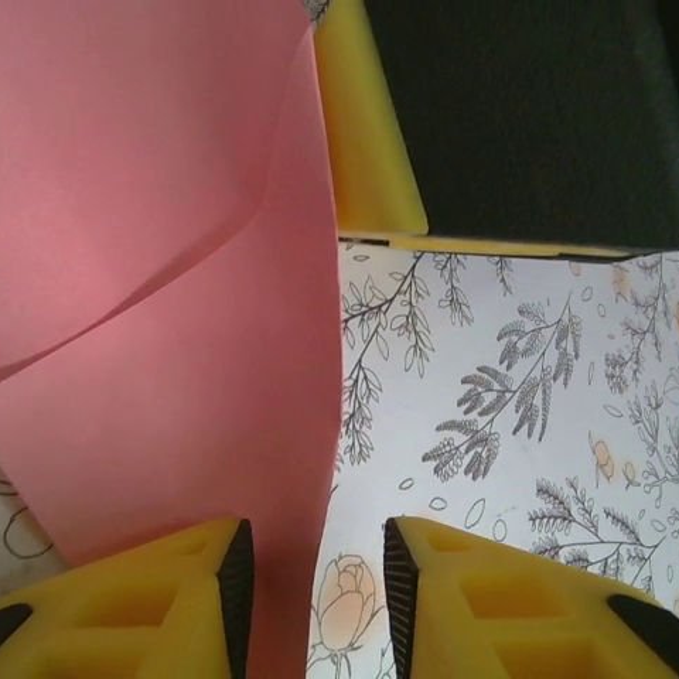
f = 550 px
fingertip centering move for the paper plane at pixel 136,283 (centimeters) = 3.5 to the left, then 3.6 up
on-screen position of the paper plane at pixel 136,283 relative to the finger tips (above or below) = above
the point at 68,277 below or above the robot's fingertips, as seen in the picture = above
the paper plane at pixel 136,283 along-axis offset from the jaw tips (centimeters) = 2.9
